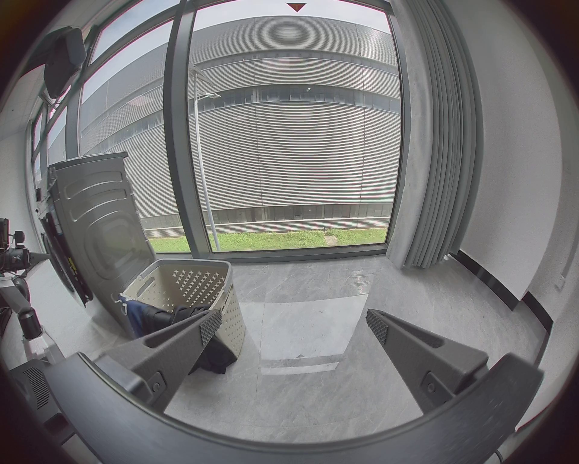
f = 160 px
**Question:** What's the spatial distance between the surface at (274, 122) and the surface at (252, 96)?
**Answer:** The segment joining the surface at (274, 122) and the surface at (252, 96) has a length of 21.4 cm.

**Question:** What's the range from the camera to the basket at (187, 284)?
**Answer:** The basket at (187, 284) has a depth from the camera of 59.5 cm.

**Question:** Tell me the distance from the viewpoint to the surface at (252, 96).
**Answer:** The camera's distance to the surface at (252, 96) comes out to 73.9 cm.

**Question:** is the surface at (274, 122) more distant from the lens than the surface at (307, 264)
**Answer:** No.

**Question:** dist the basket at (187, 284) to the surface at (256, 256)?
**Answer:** The 3D distance between the basket at (187, 284) and the surface at (256, 256) comes to 57.8 cm.

